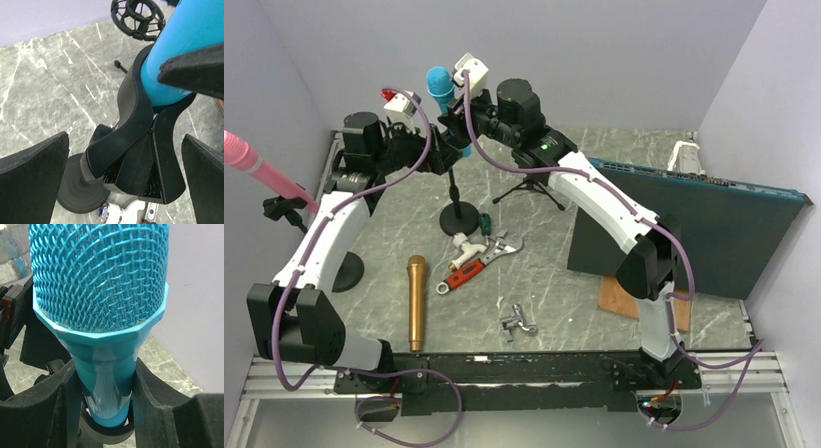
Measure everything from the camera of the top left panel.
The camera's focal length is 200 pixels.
Farther one, the clip at 141,149 or pixel 34,104? Use a full sentence. Checking the clip at 141,149 against pixel 34,104, the farther from the camera turns out to be pixel 34,104.
Along the viewing direction, how far away is pixel 100,189? Tell me briefly. The distance from the camera to pixel 100,189 is 15.0 inches.
Depth of pixel 94,103 from the viewer? Use a full sentence. Relative to the camera, pixel 94,103 sits at a depth of 18.3 inches.
In this picture, how far from the camera is pixel 206,101? Use a full sentence. The estimated depth of pixel 206,101 from the camera is 21.4 inches.
What depth would a depth sensor at the camera report for pixel 164,168? Use a full sentence. Relative to the camera, pixel 164,168 sits at a depth of 4.2 inches.
